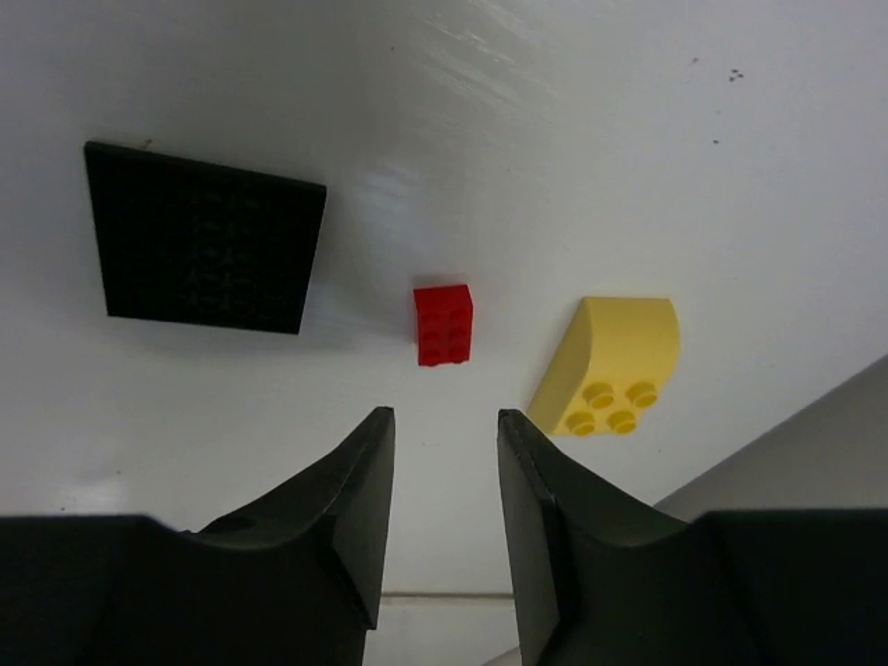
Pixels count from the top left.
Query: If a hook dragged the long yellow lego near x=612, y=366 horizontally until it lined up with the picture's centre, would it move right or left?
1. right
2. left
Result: 2
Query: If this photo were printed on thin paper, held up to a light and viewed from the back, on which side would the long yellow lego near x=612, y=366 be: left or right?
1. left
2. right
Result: 1
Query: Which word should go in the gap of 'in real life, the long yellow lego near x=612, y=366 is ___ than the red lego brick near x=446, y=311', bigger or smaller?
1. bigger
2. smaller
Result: 1
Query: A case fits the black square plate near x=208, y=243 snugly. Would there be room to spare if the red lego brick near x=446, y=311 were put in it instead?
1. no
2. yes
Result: 2
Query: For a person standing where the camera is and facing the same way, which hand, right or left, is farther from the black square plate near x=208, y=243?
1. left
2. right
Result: 2
